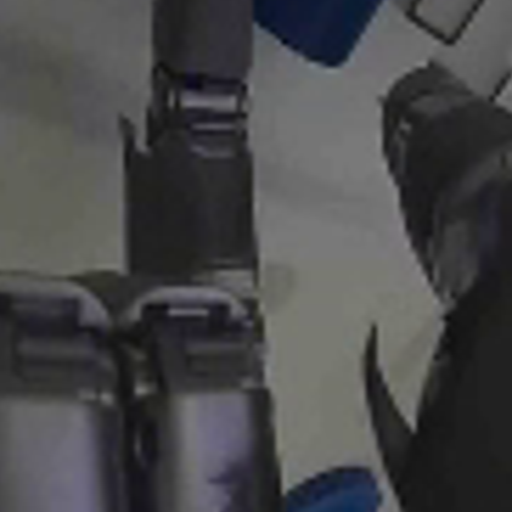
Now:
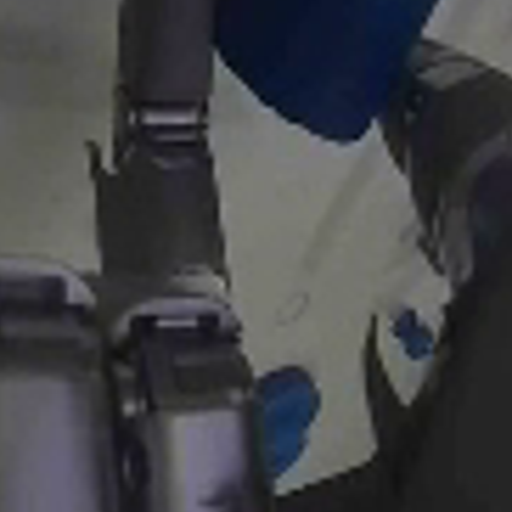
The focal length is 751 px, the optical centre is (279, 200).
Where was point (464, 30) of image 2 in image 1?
out of view
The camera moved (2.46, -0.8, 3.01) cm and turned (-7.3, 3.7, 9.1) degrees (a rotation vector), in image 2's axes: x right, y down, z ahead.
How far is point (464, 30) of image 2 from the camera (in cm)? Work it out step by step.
In image 1: out of view, so can't triangulate
Estimated depth ≈ 22.8 cm
